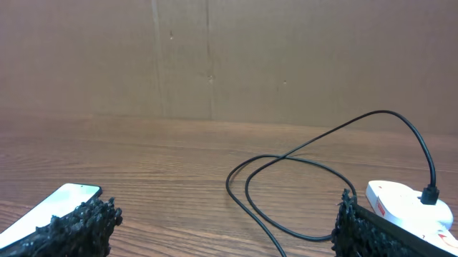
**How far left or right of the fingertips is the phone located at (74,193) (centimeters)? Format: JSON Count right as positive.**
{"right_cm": -25.0}

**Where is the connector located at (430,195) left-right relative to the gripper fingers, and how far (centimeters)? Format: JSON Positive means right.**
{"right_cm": 23.2}

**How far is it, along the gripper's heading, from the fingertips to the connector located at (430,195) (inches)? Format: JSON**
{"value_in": 5.4}

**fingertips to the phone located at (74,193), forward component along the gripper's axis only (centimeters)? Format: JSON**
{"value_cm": 22.2}

